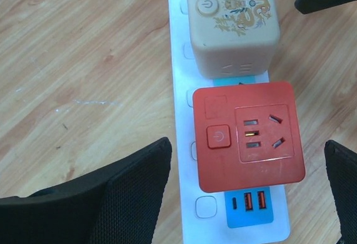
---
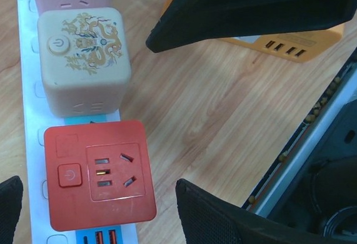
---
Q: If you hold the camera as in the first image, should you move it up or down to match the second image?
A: up
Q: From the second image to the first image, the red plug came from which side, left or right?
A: left
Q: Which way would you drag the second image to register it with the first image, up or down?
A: up
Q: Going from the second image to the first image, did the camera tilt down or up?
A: down
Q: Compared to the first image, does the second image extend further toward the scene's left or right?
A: right
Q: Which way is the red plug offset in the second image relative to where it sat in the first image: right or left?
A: left
